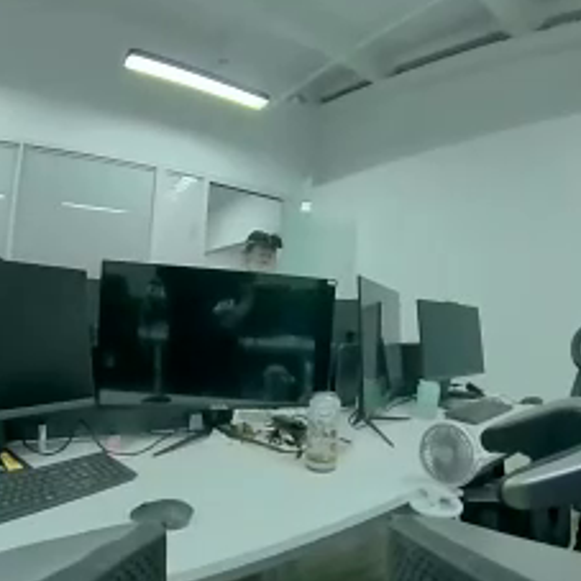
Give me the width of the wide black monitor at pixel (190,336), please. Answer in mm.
345mm

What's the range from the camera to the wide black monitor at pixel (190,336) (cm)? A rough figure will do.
95cm

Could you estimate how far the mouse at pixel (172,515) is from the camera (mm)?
599mm

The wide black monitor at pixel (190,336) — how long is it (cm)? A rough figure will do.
61cm

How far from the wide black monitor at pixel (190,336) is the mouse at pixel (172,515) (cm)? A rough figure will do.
47cm

